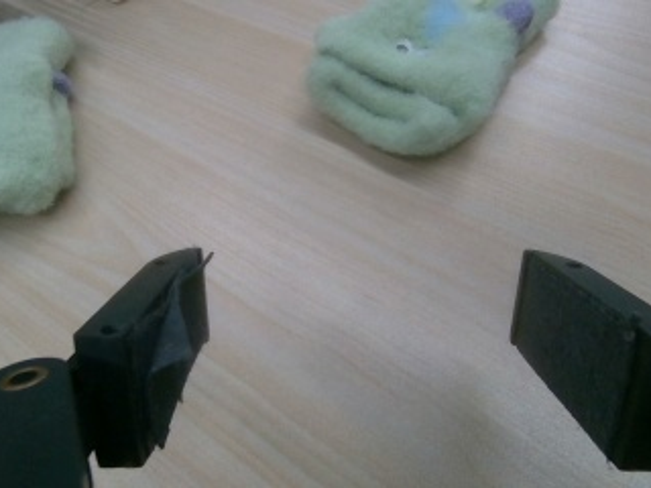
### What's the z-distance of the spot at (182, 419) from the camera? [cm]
13 centimetres

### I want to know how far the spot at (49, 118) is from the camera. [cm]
17 centimetres

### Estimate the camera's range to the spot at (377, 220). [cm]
15 centimetres

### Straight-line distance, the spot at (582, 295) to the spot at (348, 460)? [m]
0.07 metres

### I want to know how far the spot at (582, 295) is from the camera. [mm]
77 millimetres

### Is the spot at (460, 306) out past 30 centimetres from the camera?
no

